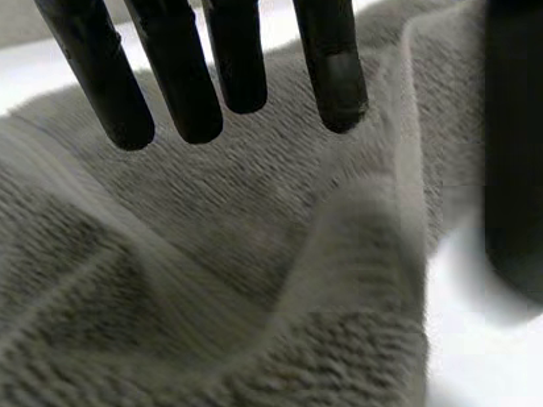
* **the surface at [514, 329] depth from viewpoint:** 0.267 meters
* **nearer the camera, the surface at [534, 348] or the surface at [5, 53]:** the surface at [534, 348]
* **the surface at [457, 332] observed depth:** 0.268 meters
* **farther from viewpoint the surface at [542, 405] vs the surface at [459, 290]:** the surface at [459, 290]
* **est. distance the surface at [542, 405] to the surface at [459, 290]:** 0.077 meters
